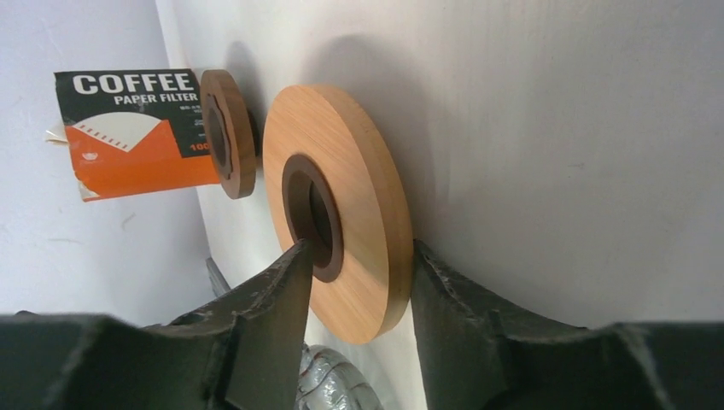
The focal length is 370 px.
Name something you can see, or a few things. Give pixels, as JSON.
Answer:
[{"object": "light wooden ring", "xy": [341, 205]}]

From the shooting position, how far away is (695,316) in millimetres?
76

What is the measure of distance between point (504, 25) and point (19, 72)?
0.695 metres

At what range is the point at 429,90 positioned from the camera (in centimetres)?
12.3

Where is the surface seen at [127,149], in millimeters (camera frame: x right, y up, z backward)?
(-223, 52, -343)

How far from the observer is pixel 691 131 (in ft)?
0.226

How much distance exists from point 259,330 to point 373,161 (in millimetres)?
67

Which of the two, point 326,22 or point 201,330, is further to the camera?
point 326,22

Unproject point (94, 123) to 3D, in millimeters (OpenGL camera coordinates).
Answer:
(-256, 77, -344)

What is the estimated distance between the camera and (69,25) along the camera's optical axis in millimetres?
535

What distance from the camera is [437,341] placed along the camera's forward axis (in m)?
0.095

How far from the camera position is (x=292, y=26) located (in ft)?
0.637

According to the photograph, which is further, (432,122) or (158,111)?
(158,111)

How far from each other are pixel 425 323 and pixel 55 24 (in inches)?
27.23

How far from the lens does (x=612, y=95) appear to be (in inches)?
3.09

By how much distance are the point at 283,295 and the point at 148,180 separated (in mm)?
333

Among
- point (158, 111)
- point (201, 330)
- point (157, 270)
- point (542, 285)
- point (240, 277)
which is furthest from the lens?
point (157, 270)

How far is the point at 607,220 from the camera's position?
8.6 centimetres
